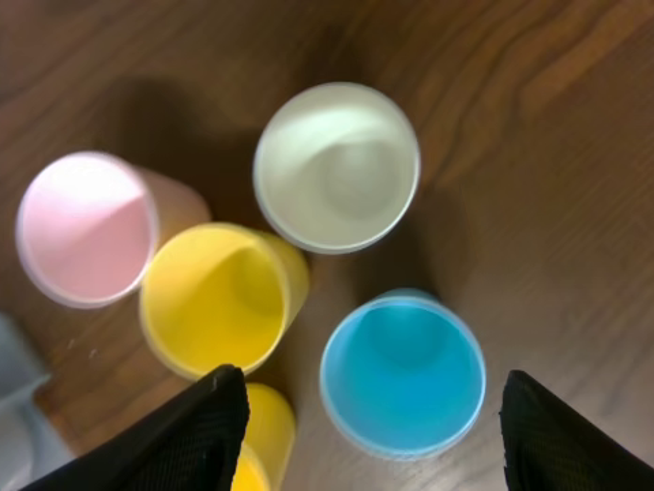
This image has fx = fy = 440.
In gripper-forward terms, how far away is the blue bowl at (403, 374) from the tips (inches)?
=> 5.8 inches or so.
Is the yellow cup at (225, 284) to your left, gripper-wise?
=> Yes
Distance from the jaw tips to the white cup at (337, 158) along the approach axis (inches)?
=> 8.2 inches or so.
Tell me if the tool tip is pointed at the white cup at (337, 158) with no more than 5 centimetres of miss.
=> Yes
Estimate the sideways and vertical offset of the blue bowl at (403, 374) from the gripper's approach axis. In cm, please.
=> Move the gripper 2.2 centimetres right and 11.9 centimetres down.
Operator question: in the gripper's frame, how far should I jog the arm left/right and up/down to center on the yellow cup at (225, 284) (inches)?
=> Go 3.7 inches left and 2.8 inches down.
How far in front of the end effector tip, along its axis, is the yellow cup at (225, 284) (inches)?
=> 6.9 inches forward.
